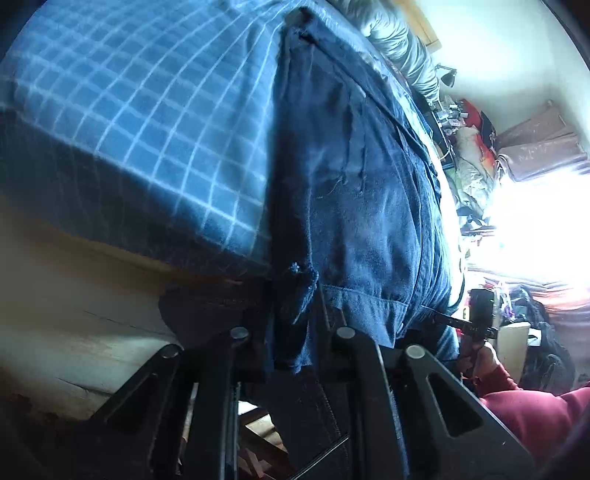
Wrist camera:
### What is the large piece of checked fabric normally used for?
It is normally used to cover a bed.

### What's the distance to the blue checked bedsheet at (148, 122) from the camera position (centimetres)? Return JSON.
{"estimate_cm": 8.7}

### How far is the dark blue garment at (354, 192) from where the picture was taken (centimetres)? Return JSON.
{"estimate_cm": 20.3}

### Given the spot at pixel (418, 216) and the spot at pixel (301, 293), return the one closer to the camera. Return JSON.
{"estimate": "spot at pixel (301, 293)"}

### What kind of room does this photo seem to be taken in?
It looks like a cluttered bedroom with a bright window.

### Which sits in front relative to the camera, the spot at pixel (189, 158) or the spot at pixel (447, 145)? Return JSON.
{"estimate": "spot at pixel (189, 158)"}

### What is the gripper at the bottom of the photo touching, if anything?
It appears to be holding part of a dark blue garment.

